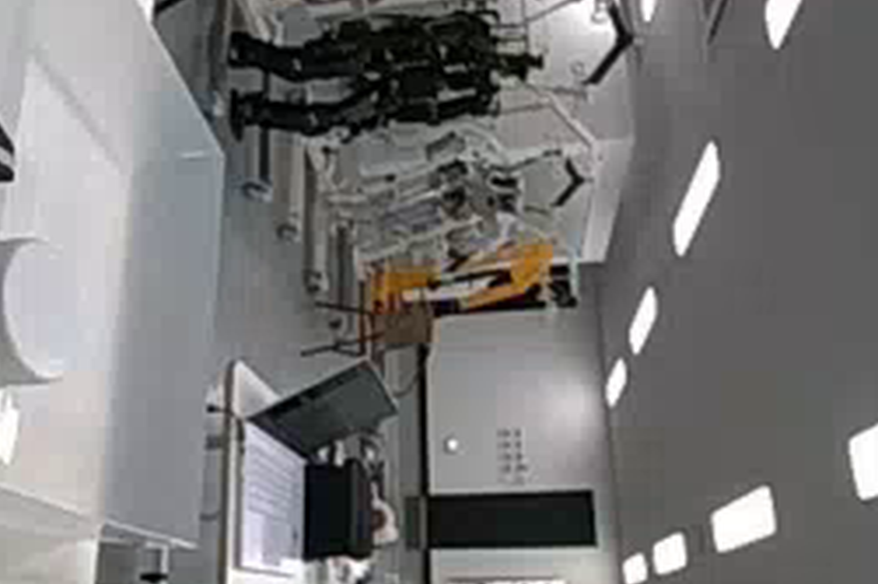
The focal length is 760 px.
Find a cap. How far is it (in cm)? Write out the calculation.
Location: (5, 295)
Opposite edges: (1, 241), (14, 384)
Span in the image = √((14 - 1)² + (384 - 241)²) = 144 px
Physical span ≈ 3.8 cm
Distance = focal length · physical span / span in the image = 760 · 3.8 / 144 = 20.1 cm
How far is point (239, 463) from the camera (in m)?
1.216
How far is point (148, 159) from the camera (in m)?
0.642
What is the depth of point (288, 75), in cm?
320.4
